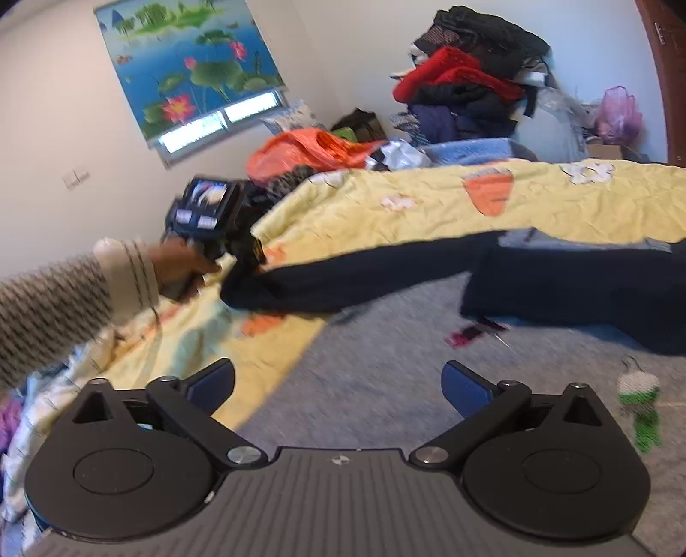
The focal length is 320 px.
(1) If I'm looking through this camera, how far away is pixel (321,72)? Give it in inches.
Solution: Roughly 95.1 in
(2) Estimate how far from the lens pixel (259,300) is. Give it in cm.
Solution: Roughly 42.9 cm
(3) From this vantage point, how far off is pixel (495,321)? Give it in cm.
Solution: Roughly 25.8 cm
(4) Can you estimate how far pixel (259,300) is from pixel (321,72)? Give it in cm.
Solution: Roughly 279.7 cm
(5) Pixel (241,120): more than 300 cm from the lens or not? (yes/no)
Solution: No
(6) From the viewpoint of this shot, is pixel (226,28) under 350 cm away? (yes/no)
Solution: Yes
